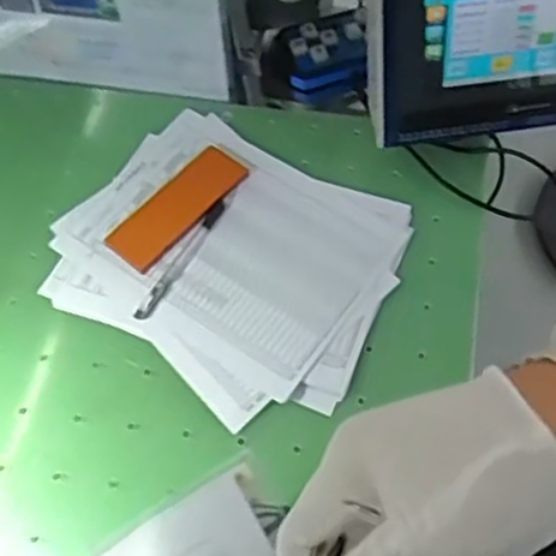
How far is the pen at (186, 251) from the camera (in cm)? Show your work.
Edges: (225, 199), (138, 319)
Actual span parallel to the image plane ≈ 14.7 cm
Apparent span = √((225 - 138)² + (319 - 199)²) = 148 px
Focal length ≈ 770 px
Distance from the camera = focal length × actual span / apparent span = 770 × 14.7 / 148 = 76.5 cm
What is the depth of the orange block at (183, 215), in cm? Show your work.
Edges: (122, 259), (232, 155)
Actual span parallel to the image plane ≈ 15.5 cm
Apparent span = √((232 - 122)² + (259 - 155)²) = 151 px
Distance from the camera = focal length × actual span / apparent span = 770 × 15.5 / 151 = 79.0 cm
